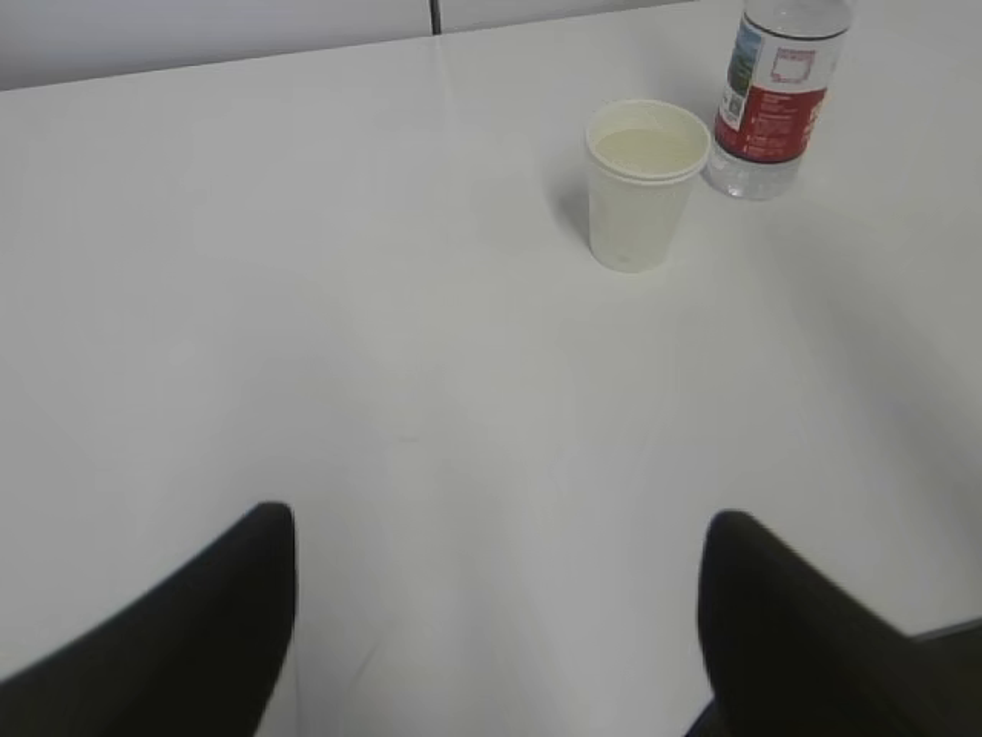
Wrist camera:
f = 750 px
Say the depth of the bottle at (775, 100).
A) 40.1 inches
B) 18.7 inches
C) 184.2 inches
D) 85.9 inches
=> B
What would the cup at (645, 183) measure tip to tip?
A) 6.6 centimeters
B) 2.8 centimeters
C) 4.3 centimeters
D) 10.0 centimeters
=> D
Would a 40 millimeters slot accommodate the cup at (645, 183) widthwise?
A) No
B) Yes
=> A
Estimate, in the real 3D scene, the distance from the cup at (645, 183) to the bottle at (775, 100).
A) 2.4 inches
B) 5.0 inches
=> B
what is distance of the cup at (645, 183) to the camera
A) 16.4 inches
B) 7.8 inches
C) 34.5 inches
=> A
